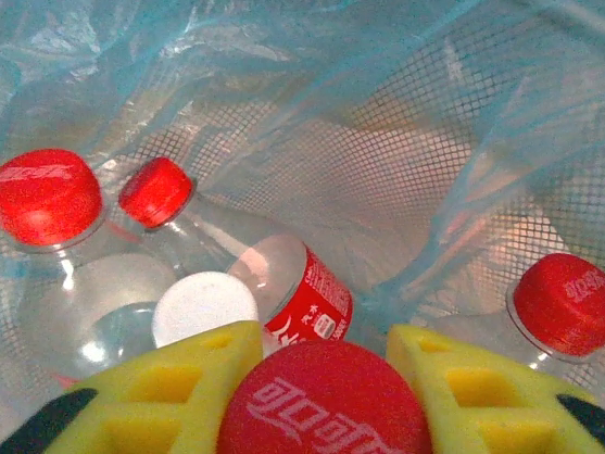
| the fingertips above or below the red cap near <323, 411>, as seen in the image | above |
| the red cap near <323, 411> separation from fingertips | 3 cm |
